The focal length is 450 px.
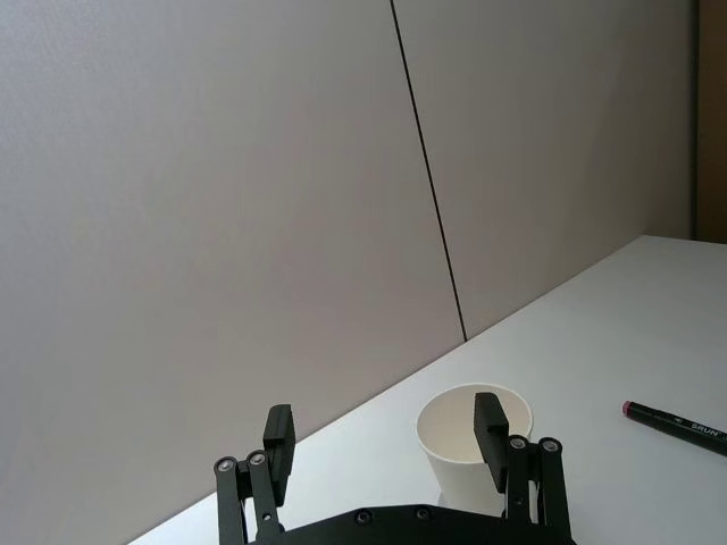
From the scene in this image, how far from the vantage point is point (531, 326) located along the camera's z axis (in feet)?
2.089

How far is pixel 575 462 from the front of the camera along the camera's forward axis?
0.408 m

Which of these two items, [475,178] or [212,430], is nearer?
[212,430]

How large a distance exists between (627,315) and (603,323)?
3.6 centimetres

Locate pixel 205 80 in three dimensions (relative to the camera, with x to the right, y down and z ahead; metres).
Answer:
(-0.152, -0.176, 0.422)

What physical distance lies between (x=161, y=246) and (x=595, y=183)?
64.4 centimetres

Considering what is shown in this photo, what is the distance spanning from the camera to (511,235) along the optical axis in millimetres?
651

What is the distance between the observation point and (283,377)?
1.694 feet

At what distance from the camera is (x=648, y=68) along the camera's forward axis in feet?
2.353

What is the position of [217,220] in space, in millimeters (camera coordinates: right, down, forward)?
(-149, -46, 450)

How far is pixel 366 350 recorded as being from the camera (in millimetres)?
566

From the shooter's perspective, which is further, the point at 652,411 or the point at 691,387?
the point at 691,387

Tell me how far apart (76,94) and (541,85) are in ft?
1.828

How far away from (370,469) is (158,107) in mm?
411

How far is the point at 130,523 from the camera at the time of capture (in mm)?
455

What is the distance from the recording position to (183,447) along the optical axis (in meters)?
0.472

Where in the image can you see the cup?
[460,459]

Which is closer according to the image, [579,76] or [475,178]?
[475,178]
